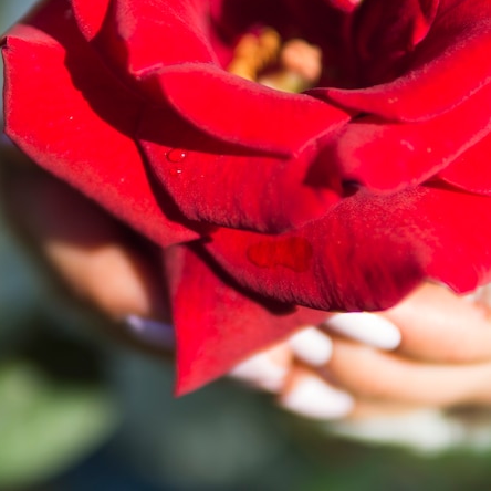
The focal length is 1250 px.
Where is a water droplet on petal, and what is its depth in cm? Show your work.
Pixel: (282, 253)
Edge pixels: (247, 252), (312, 253)
Apparent span = √((312 − 247)² + (253 − 252)²) = 65 px
True span ≈ 1.1 cm
Depth = focal length × true span / apparent span = 1250 × 1.1 / 65 = 21.2 cm
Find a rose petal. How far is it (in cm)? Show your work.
Pixel: (81, 122)
Edge pixels: (19, 27), (160, 243)
Apparent span = √((160 − 19)² + (243 − 27)²) = 258 px
True span ≈ 4.4 cm
Depth = focal length × true span / apparent span = 1250 × 4.4 / 258 = 21.3 cm
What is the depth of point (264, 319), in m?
0.227
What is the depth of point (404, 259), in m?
0.198
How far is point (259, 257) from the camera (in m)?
0.211
